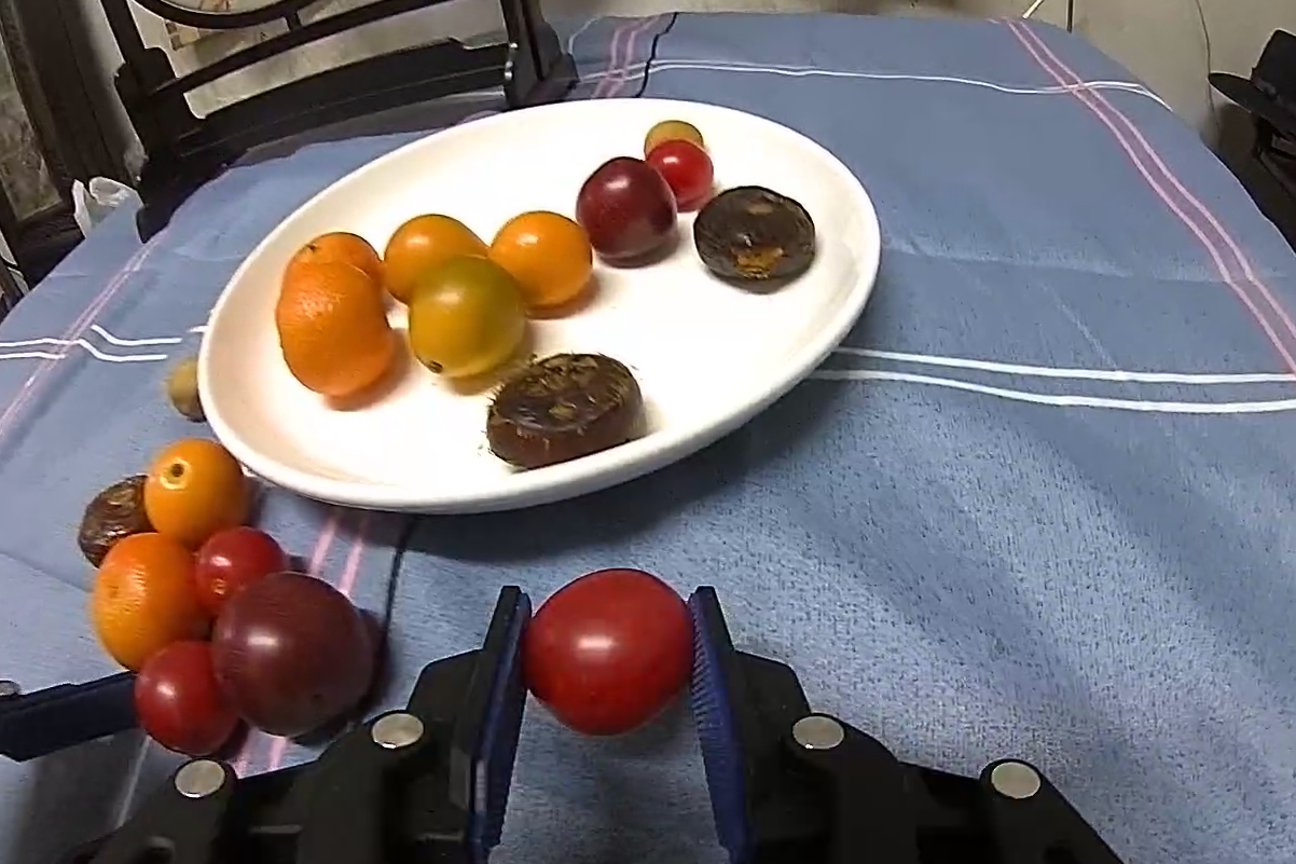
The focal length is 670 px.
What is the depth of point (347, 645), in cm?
14.1
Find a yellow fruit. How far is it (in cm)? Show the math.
Pixel: (465, 310)
Edges: (466, 257), (466, 376)
Size in the image = 376 − 257 = 119 px
Physical size ≈ 3.8 cm
Distance from the camera = focal length × physical size ÷ size in the image = 670 × 3.8 ÷ 119 = 21.4 cm
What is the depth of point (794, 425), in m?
0.190
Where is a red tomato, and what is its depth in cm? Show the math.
Pixel: (608, 641)
Edges: (550, 708), (670, 588)
Size in the image = √((670 − 550)² + (708 − 588)²) = 170 px
Physical size ≈ 2.9 cm
Distance from the camera = focal length × physical size ÷ size in the image = 670 × 2.9 ÷ 170 = 11.4 cm
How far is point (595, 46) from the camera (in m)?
0.478
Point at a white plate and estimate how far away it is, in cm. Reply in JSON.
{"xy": [711, 350], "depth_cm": 21.2}
